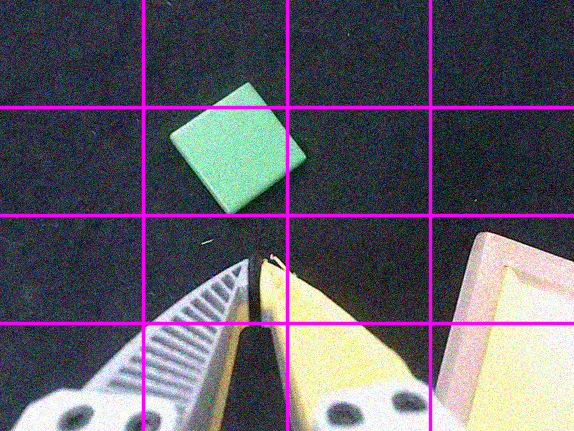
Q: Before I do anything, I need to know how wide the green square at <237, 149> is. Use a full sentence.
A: In reality, the green square at <237, 149> is 3.5 cm wide.
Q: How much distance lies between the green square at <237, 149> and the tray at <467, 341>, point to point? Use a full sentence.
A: The segment joining the green square at <237, 149> and the tray at <467, 341> has a length of 10.8 cm.
